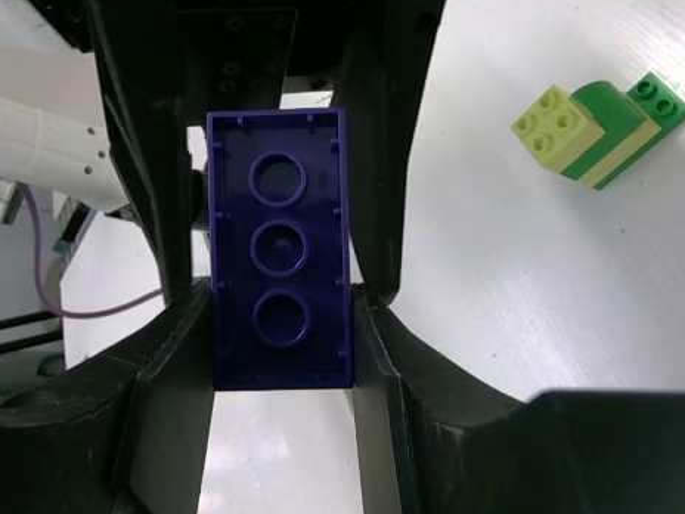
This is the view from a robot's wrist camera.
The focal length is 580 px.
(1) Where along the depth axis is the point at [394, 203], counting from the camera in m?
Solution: approx. 0.162 metres
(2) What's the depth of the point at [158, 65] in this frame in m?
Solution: approx. 0.133 metres
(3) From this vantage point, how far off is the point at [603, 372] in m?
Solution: approx. 0.332 metres
